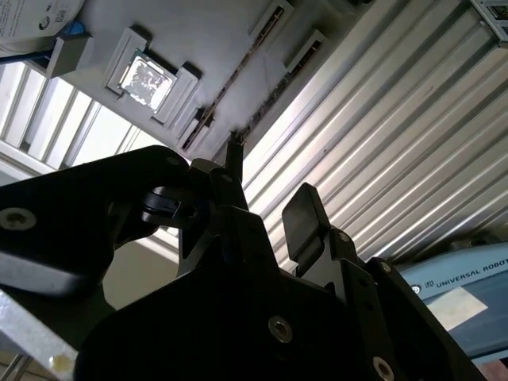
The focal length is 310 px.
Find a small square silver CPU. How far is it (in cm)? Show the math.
Location: (145, 81)
Edge pixels: (135, 99), (157, 63)
Apparent size = √((157 - 135)² + (99 - 63)²) = 42 px
Real size ≈ 3.5 cm
Depth = focal length · real size / apparent size = 310 · 3.5 / 42 = 25.8 cm
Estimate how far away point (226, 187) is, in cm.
11.3
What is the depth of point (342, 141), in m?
0.297
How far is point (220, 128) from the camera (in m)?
0.286
